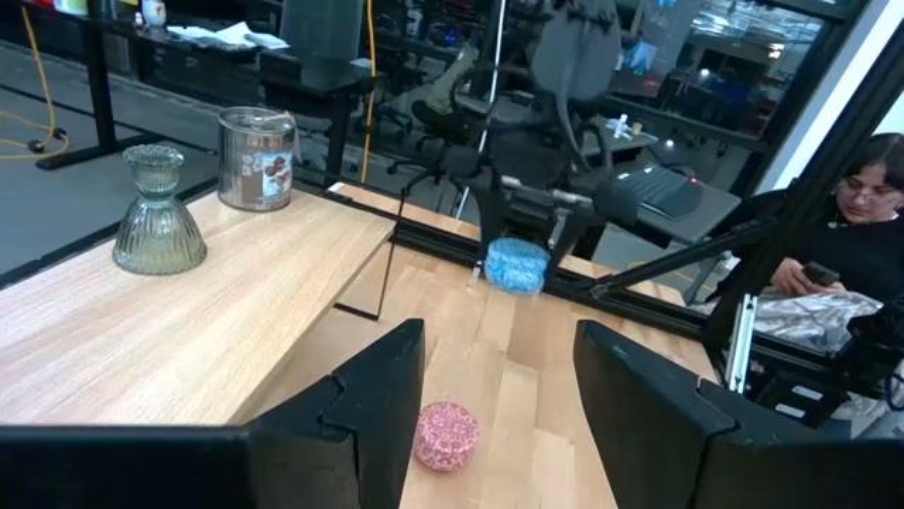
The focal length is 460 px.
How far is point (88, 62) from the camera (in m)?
2.435
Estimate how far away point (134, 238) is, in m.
0.362
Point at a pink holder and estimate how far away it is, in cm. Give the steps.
Pixel: (447, 431)
Edges: (437, 470), (454, 403)
Span in the image = √((454 - 437)² + (470 - 403)²) = 69 px
Actual span ≈ 6.6 cm
Distance from the camera = focal length · actual span / span in the image = 460 · 6.6 / 69 = 44.0 cm
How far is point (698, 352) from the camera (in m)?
0.754
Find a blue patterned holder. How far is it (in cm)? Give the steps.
Pixel: (516, 263)
Edges: (485, 259), (543, 273)
Span in the image = √((543 - 485)² + (273 - 259)²) = 60 px
Actual span ≈ 5.6 cm
Distance from the camera = focal length · actual span / span in the image = 460 · 5.6 / 60 = 42.9 cm
